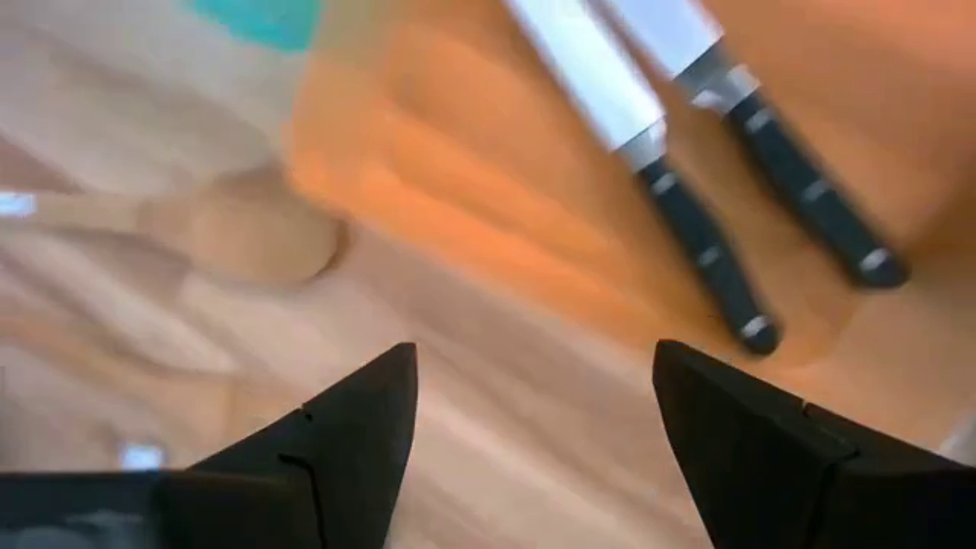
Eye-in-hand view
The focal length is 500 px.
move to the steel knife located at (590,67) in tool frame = Right: 3.0 cm / up: 6.6 cm / forward: 13.8 cm
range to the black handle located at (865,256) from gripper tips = 16.6 cm
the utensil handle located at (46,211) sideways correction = Left: 29.1 cm
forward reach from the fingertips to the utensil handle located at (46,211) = 20.2 cm
